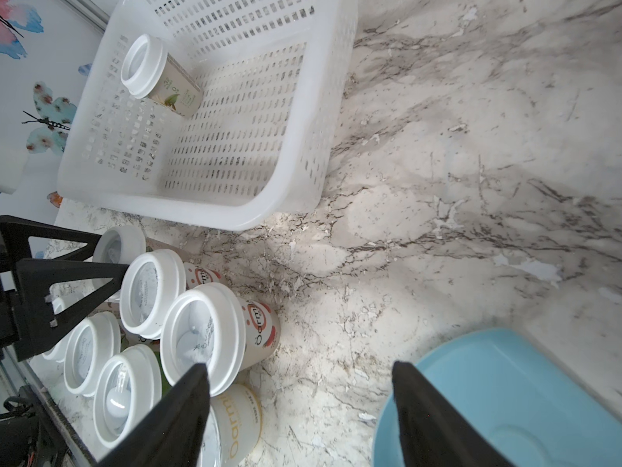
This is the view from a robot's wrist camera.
Operator: Work out how far the blue board located at (x=504, y=384) is from the camera's viewpoint. In centimetres, please.
Robot: 15.8
Operator: What's the camera's distance to the spot at (x=532, y=312) (centimetres)?
Robot: 16.2
Operator: Depth of the spot at (x=486, y=351) from the viewer (centimetres)?
Robot: 16.2
